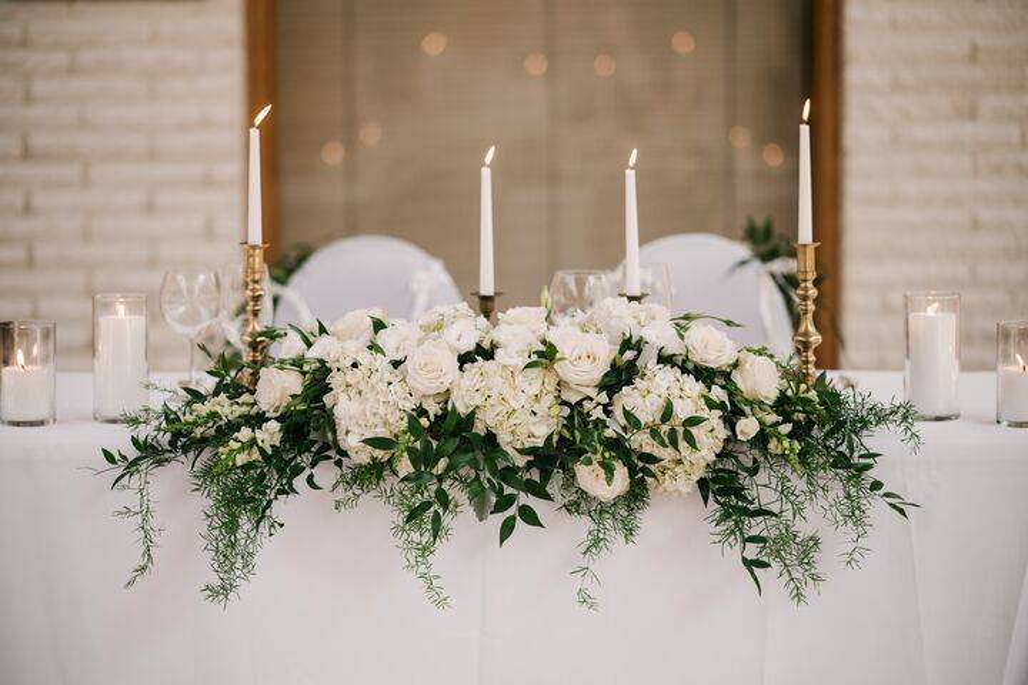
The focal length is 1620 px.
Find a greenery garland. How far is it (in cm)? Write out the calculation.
Pixel: (520, 448)
Endpoints: (103, 454), (914, 443)
Size in the image = √((914 - 103)² + (454 - 443)²) = 811 px
Physical size ≈ 111.8 cm
Depth = focal length · physical size / size in the image = 1620 · 111.8 / 811 = 223.3 cm
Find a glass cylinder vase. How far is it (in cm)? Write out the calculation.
Pixel: (119, 356)
Endpoints: (116, 421), (120, 293)
Size in the image = √((120 - 116)² + (421 - 293)²) = 128 px
Physical size ≈ 19.8 cm
Depth = focal length · physical size / size in the image = 1620 · 19.8 / 128 = 250.6 cm
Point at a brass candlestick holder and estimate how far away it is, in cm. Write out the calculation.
Pixel: (253, 308)
Endpoints: (252, 387), (254, 246)
Size in the image = √((254 - 252)² + (387 - 246)²) = 141 px
Physical size ≈ 21.2 cm
Depth = focal length · physical size / size in the image = 1620 · 21.2 / 141 = 243.6 cm
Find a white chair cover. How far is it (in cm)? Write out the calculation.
Pixel: (367, 280)
Endpoints: (289, 287), (449, 274)
Size in the image = √((449 - 289)² + (287 - 274)²) = 161 px
Physical size ≈ 39.1 cm
Depth = focal length · physical size / size in the image = 1620 · 39.1 / 161 = 393.4 cm
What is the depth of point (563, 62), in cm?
534.3
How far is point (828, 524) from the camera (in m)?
2.302
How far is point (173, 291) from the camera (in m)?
2.677
